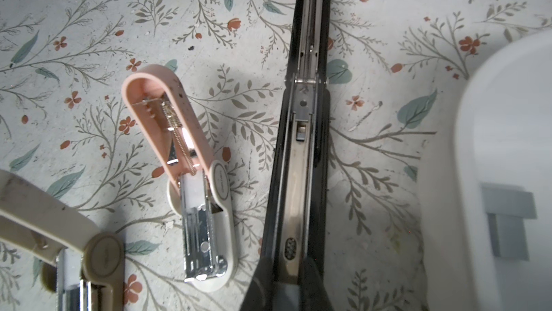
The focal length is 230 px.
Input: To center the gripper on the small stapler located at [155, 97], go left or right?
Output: Left
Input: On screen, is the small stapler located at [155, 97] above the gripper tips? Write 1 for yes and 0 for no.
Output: 1
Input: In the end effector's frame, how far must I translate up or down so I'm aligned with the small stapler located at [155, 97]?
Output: Up: 2.2 inches
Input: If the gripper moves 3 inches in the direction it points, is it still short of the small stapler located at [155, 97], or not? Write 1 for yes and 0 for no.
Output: 0
